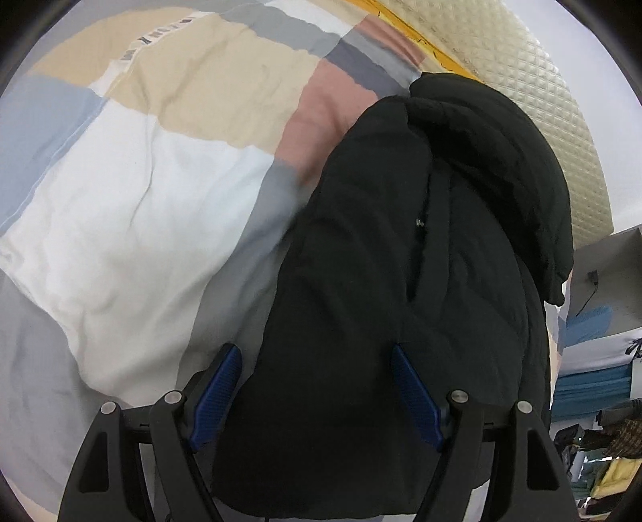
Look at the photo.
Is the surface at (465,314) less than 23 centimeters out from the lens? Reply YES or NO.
YES.
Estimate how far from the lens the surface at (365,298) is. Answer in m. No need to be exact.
0.11
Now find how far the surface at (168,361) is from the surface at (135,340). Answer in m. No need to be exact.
0.02
